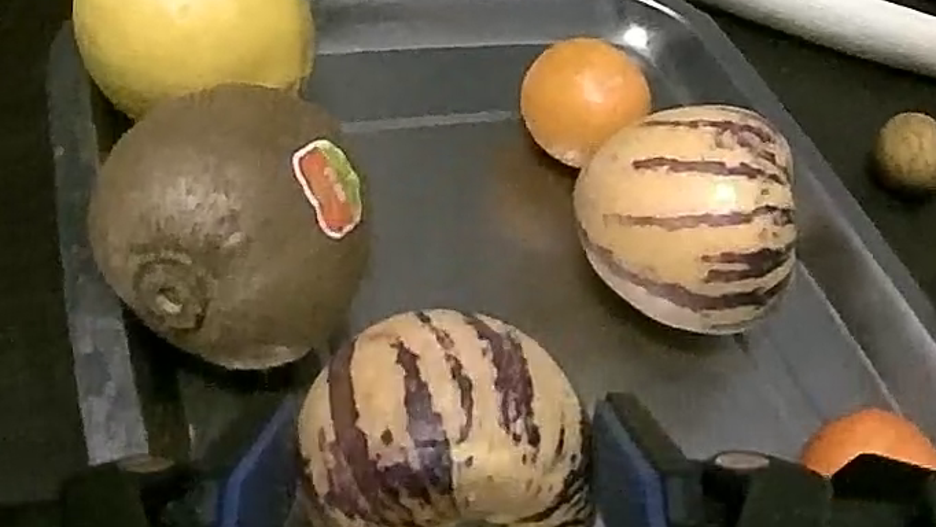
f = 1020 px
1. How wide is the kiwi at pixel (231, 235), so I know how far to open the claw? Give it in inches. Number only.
2.1
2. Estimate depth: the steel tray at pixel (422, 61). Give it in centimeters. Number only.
30.2
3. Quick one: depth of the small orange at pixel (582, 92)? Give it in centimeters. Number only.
26.1
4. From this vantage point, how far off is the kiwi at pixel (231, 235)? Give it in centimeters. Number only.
18.1
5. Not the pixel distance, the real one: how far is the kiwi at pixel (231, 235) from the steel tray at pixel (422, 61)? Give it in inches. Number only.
5.2
